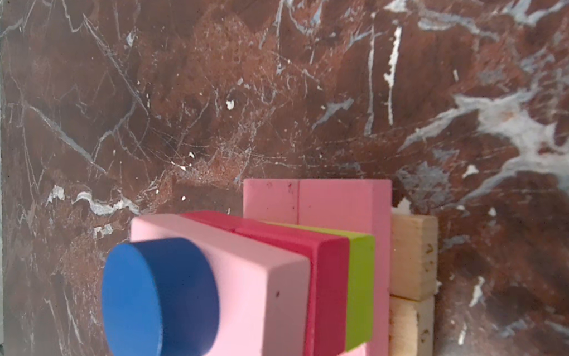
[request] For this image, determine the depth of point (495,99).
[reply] Approx. 11.9 cm.
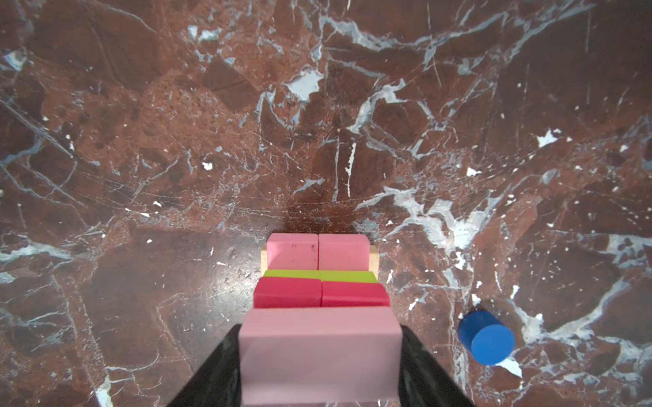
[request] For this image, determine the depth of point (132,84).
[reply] Approx. 14.0 cm.
